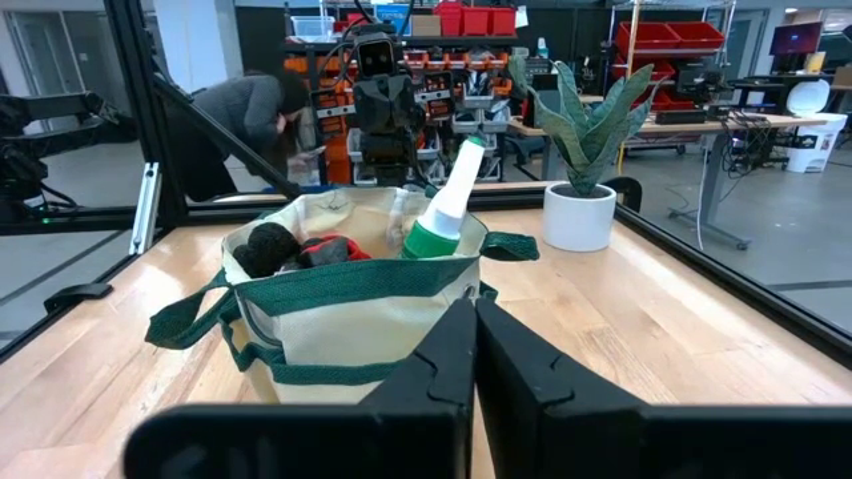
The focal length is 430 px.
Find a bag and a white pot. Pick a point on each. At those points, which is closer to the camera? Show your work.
Bag: at (324, 325), depth ~ 21.5 cm
White pot: at (578, 217), depth ~ 57.1 cm
Depths: 21.5 < 57.1
Closer: bag
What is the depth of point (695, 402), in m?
0.321
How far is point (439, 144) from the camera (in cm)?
237.3
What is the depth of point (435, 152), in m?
2.361
